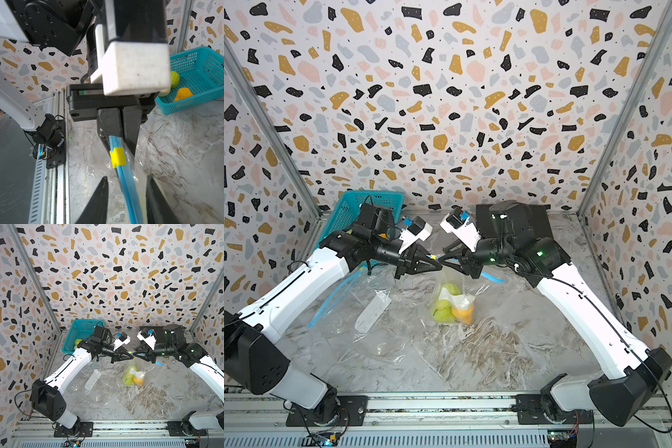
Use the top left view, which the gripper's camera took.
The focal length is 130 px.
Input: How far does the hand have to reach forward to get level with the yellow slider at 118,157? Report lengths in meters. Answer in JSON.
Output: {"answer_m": 0.018}
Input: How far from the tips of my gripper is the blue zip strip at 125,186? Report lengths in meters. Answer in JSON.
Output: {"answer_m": 0.009}
